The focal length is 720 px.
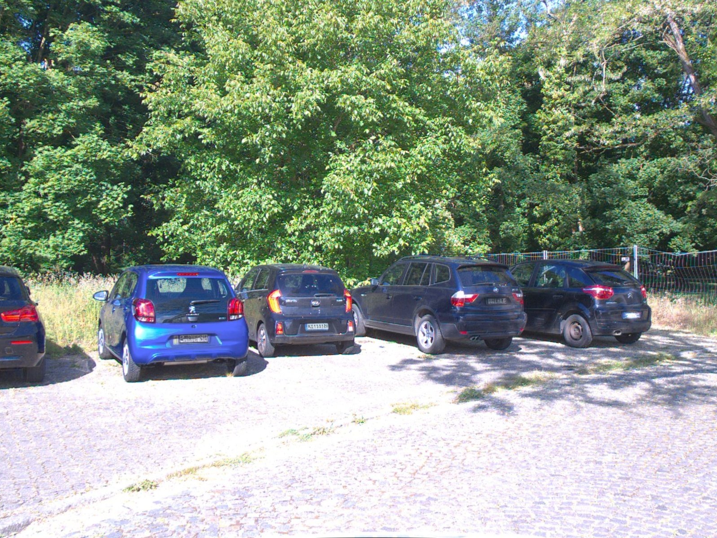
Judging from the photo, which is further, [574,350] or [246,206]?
[246,206]

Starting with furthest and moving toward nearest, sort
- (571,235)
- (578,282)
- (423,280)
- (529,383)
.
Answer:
(571,235) > (578,282) > (423,280) > (529,383)

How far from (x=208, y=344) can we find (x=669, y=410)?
18.4 ft

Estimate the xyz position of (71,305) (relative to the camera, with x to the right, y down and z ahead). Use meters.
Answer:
(-5.52, 0.68, 14.07)

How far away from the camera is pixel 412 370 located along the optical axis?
1088 centimetres

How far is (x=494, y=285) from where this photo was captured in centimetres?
1248

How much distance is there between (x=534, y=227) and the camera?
39708 millimetres

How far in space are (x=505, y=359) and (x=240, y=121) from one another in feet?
32.9

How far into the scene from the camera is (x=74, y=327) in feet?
43.3

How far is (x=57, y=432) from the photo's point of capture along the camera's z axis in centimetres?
669

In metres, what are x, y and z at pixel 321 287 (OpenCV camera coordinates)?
(-0.68, 0.32, 13.24)

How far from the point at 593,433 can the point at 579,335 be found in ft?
24.8

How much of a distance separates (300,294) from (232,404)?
3964 millimetres

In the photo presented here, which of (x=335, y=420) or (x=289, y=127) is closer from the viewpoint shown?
(x=335, y=420)

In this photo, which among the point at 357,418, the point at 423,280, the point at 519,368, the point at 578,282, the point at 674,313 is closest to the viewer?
the point at 357,418

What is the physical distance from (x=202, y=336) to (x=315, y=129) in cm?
1572

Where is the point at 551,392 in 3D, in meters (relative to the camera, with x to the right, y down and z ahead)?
(2.42, 1.48, 9.02)

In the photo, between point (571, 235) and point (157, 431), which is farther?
point (571, 235)

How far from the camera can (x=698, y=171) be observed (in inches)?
1402

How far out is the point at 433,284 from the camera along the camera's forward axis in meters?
13.0

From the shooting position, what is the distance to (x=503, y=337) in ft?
42.5

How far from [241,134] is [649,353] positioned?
483 inches

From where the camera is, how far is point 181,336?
31.0 feet
